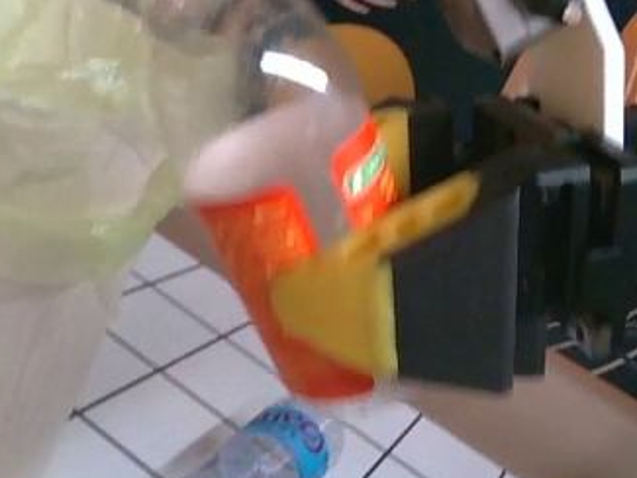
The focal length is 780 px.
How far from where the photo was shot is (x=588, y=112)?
0.219 m

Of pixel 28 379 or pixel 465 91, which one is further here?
pixel 465 91

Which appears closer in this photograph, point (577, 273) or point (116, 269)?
point (577, 273)

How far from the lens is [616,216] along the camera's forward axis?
0.198 m

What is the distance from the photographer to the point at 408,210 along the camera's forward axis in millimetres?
204

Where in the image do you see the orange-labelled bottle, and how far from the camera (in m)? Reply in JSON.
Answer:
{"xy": [279, 151], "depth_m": 0.202}

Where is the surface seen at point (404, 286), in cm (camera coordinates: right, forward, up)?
(2.2, 19.3, -1.2)

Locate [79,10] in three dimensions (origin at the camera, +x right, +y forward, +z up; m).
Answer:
(-0.161, 0.531, 0.154)

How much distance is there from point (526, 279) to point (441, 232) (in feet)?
0.099

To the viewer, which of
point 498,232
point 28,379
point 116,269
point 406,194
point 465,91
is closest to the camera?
point 498,232

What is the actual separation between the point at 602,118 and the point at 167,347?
0.580 metres

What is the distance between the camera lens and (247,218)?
0.683ft

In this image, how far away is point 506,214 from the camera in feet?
0.618

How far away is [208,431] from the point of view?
2.137 feet

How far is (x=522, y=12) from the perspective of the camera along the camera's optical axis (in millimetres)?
207

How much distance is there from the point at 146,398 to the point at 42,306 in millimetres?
284

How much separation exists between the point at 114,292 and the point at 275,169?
0.268 metres

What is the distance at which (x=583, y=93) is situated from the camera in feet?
0.722
